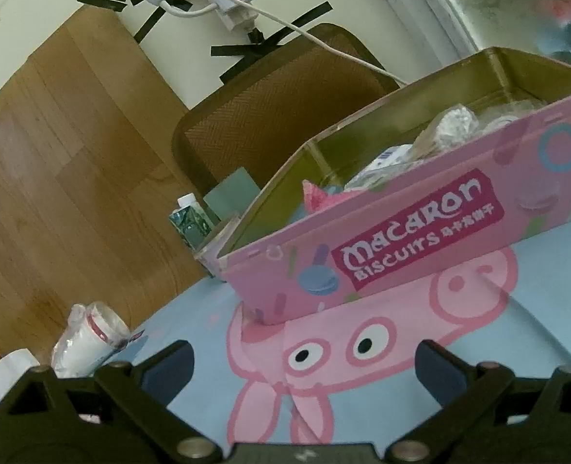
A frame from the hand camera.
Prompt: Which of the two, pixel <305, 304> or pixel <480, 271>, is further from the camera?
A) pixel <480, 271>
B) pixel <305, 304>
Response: B

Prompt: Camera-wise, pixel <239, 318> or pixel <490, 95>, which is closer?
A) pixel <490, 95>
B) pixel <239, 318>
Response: B

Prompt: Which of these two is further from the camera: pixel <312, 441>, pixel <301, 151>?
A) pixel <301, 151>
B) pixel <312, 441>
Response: A

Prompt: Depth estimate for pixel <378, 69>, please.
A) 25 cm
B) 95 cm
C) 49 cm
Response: C

